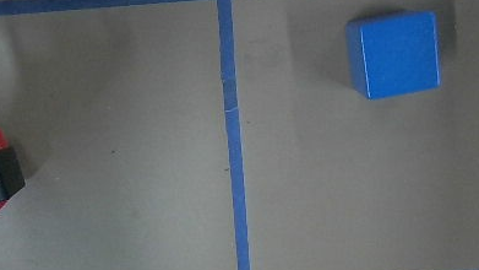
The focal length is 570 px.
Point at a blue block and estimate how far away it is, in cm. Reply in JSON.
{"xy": [392, 48], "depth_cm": 36.7}
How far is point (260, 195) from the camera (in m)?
0.45
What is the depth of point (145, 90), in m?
0.42
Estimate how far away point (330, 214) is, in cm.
45.4
